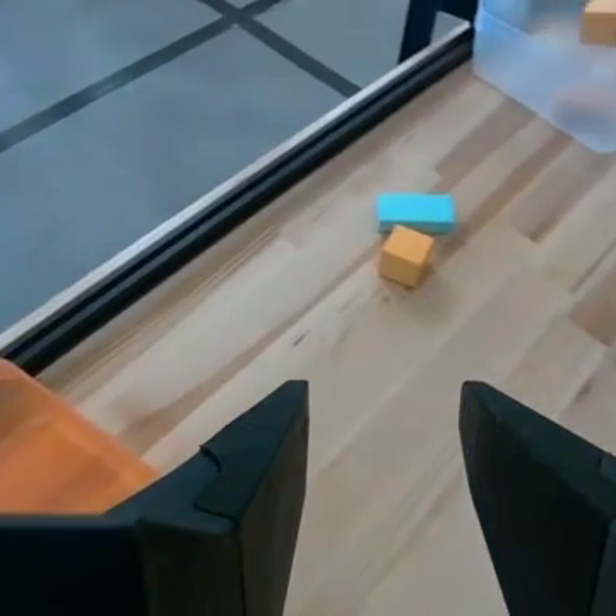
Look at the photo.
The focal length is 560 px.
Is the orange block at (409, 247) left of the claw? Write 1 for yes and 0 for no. 0
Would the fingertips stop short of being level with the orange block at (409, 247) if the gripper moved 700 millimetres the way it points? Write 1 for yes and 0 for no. 0
